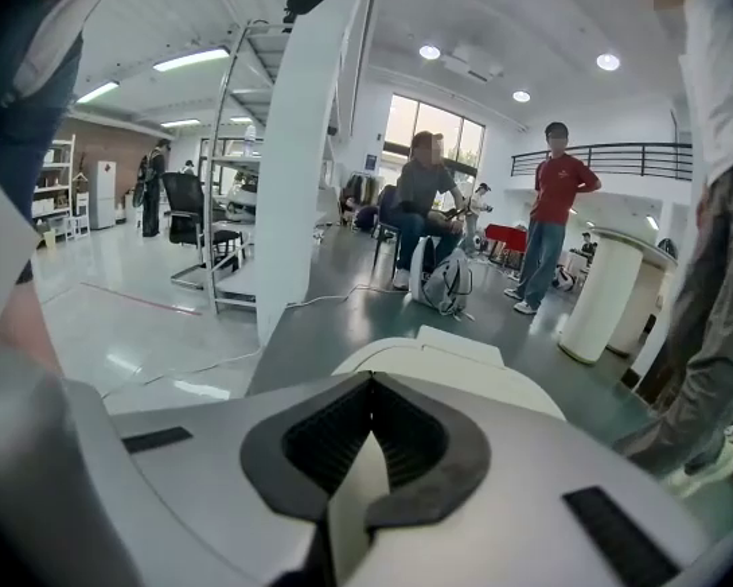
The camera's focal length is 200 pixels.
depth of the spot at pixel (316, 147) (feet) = 2.4
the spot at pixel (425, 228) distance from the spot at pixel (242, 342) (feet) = 4.7
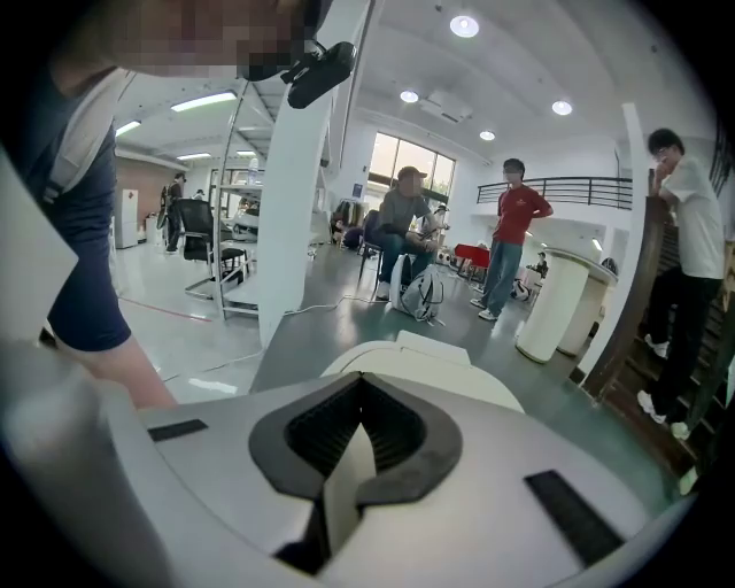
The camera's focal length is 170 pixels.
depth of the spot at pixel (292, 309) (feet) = 3.3
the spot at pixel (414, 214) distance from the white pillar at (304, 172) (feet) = 3.9
